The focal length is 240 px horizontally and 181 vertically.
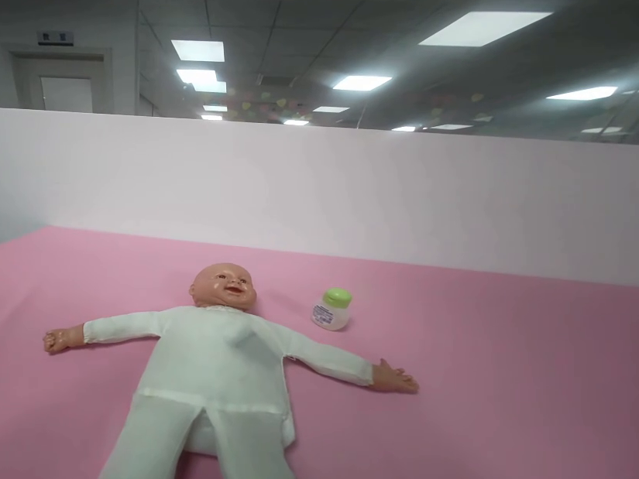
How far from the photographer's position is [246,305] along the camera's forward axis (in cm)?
38.4

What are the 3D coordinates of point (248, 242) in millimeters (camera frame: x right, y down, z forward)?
(-321, 26, 1206)

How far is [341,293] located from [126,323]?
0.366 metres

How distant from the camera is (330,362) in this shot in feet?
1.246

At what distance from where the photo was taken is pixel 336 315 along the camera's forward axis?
1.601 ft

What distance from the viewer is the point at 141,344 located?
296 millimetres

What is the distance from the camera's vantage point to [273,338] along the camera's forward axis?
358 millimetres

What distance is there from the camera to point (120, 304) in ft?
1.142

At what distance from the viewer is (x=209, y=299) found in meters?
0.361

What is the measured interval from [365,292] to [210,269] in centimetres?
43.2

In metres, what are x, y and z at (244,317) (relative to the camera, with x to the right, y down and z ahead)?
(-0.102, 0.157, 0.360)

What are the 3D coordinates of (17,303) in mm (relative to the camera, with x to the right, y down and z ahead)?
(-495, 160, 245)

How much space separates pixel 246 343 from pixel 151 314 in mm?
157

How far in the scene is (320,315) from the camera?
493 mm

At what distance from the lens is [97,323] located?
0.843ft
